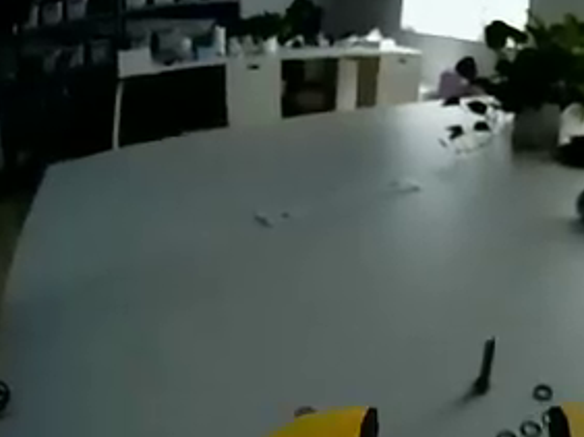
Q1. how far away is the spot at pixel (307, 315) from the washers seen at (529, 429)
(in centimeters) A rough figure will do. If it isn't there, say 'NOT_FOUND'.
A1. 26 cm.

Q2. nearer the camera? the spot at pixel (243, 100) or the spot at pixel (363, 23)
A2. The spot at pixel (243, 100).

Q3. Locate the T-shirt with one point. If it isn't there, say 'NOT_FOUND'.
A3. NOT_FOUND

